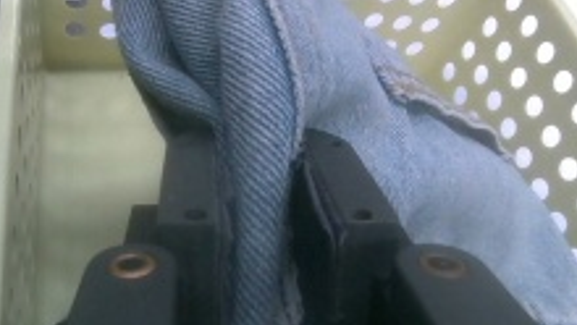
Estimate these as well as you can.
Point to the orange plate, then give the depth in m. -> I can't answer that: there isn't an orange plate in the photo.
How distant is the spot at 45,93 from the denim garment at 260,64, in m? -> It's about 0.171 meters.
